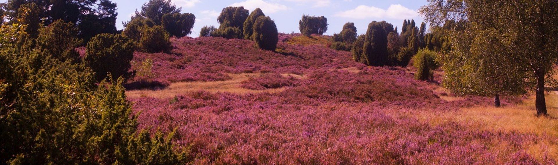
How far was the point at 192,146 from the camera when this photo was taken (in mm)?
6012

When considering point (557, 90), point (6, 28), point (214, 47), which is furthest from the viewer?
point (214, 47)

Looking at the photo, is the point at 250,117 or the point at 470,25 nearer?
the point at 250,117

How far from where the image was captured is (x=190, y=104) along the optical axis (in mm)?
13625

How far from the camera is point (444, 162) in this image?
205 inches

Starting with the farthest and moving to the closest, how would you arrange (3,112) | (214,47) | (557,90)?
(214,47) > (557,90) > (3,112)

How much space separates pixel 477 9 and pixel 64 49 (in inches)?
1046

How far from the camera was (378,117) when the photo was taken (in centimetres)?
1003

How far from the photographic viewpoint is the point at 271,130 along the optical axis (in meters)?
7.80

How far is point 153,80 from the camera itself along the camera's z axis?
983 inches

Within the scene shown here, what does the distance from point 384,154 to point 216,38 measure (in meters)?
53.3

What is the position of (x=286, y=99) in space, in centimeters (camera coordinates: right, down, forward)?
(43, 90, 1705)

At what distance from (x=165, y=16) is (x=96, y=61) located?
41565 mm

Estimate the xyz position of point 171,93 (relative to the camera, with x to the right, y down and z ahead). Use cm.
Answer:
(-650, 64, 1909)

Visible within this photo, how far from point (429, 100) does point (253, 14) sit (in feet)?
172

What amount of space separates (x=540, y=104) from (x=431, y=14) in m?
6.66

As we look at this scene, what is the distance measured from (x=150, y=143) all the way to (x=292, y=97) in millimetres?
13889

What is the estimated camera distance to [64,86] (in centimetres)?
428

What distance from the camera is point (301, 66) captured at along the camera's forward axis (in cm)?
3922

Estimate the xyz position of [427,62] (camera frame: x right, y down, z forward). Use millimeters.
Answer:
(14805, -1954, 31438)

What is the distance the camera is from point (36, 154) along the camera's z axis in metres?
3.43

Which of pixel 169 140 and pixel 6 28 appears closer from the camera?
pixel 169 140

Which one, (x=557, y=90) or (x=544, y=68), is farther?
(x=557, y=90)
